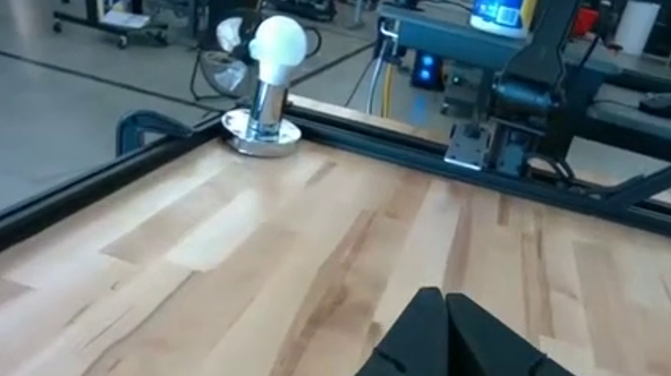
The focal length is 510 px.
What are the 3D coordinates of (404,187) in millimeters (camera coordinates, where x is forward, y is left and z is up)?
(616, -84, 1)

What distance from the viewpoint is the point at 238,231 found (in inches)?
18.76

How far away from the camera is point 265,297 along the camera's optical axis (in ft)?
1.289

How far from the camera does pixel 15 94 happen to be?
3.095 m

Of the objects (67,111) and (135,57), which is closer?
(67,111)

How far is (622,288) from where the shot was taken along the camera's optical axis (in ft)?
1.538

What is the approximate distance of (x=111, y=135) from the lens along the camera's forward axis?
2.810 m

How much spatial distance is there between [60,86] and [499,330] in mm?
3673

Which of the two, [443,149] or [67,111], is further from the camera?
[67,111]

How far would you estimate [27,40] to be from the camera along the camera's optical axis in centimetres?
401.0

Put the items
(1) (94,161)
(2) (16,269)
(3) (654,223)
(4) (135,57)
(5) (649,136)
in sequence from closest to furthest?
(2) (16,269), (3) (654,223), (5) (649,136), (1) (94,161), (4) (135,57)

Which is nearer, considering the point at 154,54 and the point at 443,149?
the point at 443,149

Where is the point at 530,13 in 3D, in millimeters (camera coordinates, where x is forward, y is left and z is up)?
(857, -334, 298)

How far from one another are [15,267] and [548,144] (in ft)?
2.834

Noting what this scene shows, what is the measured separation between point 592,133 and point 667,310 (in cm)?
53.6

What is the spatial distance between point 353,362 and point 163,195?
0.270 m

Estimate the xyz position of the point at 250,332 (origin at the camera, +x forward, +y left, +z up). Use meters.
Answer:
(0.356, 0.057, -0.100)

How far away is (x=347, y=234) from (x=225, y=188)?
14.1cm

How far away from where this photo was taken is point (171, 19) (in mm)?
4685

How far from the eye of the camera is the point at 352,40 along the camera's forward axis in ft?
17.099

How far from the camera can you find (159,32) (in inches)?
169.26

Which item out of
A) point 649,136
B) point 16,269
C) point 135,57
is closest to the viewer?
point 16,269

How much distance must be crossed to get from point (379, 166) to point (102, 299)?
0.377 meters
